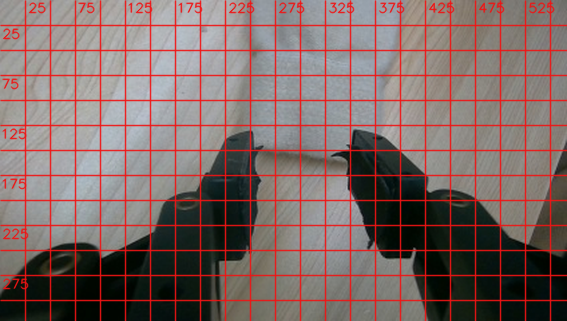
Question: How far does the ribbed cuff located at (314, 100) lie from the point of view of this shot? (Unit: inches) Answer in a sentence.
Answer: The camera's distance to the ribbed cuff located at (314, 100) comes out to 6.7 inches.

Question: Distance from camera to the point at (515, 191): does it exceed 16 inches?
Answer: No

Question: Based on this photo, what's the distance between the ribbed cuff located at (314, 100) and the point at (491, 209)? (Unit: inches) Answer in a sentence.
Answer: As the crow flies, the ribbed cuff located at (314, 100) to the point at (491, 209) is 5.0 inches.

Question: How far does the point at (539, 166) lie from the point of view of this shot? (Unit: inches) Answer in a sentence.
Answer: As far as I can tell, the point at (539, 166) is 7.3 inches from the camera.

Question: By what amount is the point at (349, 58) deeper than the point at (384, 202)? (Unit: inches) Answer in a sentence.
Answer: The point at (349, 58) is more remote from the camera than the point at (384, 202) by 3.8 inches.

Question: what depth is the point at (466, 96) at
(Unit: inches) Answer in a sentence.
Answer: Along the camera's viewing axis, the point at (466, 96) is 7.4 inches out.

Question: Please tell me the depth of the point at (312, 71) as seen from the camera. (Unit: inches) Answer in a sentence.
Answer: The point at (312, 71) sits 6.8 inches from the camera.

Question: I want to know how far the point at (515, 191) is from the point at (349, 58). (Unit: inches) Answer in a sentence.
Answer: As the crow flies, the point at (515, 191) to the point at (349, 58) is 5.3 inches.

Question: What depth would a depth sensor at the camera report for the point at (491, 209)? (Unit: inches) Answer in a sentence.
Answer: The point at (491, 209) sits 6.9 inches from the camera.

